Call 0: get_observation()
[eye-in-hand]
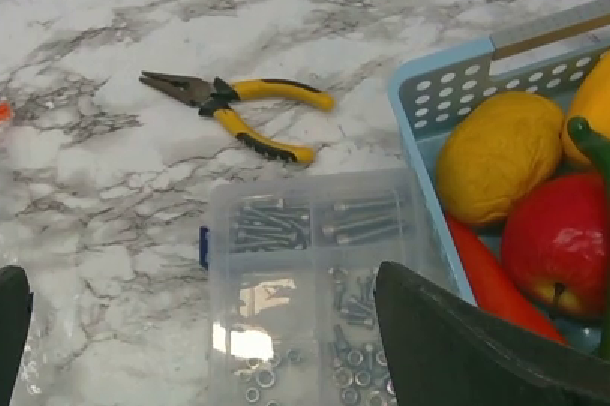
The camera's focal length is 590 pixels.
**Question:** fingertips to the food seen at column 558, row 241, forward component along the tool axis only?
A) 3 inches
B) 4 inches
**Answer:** B

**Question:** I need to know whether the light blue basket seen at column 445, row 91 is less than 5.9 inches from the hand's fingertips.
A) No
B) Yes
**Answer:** A

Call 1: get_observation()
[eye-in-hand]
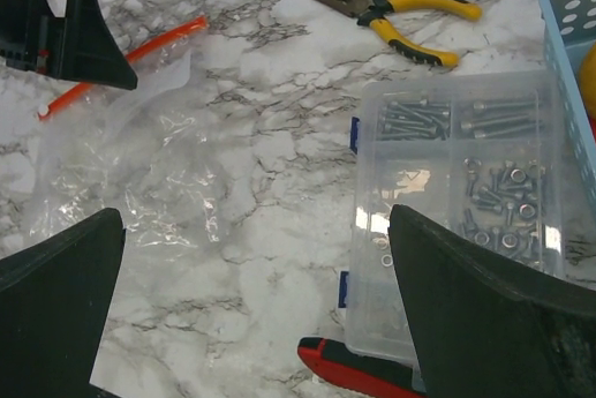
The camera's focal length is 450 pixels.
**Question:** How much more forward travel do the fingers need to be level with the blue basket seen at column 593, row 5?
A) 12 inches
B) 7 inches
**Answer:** B

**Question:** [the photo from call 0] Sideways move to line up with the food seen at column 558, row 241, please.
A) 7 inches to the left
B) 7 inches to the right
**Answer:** B

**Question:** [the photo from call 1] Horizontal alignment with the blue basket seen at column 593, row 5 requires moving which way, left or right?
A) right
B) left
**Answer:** A

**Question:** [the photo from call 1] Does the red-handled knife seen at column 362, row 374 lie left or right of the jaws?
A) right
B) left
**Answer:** A

